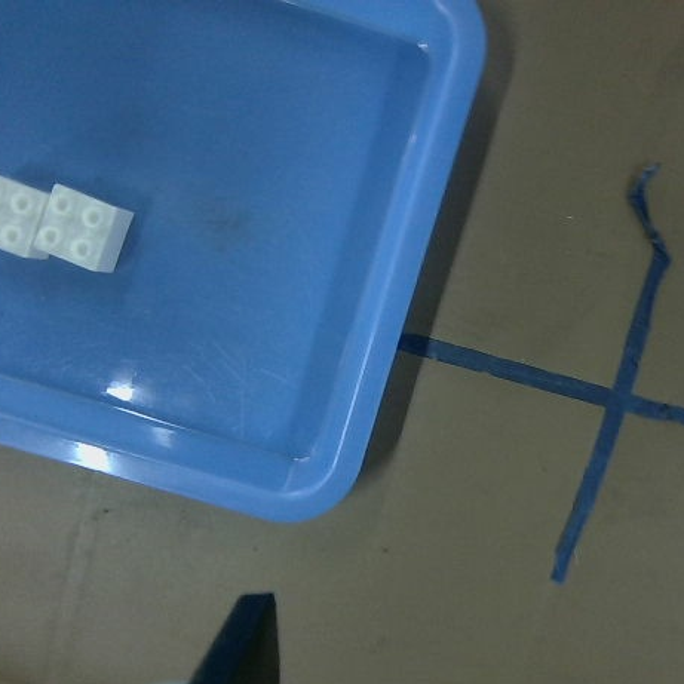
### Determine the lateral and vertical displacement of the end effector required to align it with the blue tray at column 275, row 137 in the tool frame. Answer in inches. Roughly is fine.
It's 4 in to the left and 6 in up.

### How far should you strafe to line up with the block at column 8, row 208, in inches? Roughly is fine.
8 in to the left or so.

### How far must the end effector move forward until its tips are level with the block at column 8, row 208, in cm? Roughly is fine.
Around 18 cm forward.

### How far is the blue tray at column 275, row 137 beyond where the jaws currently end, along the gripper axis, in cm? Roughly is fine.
It's 19 cm.

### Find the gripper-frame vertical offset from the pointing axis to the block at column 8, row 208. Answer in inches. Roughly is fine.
The TCP, moving up or down in the gripper's own frame to center on the block at column 8, row 208, needs to go 4 in up.

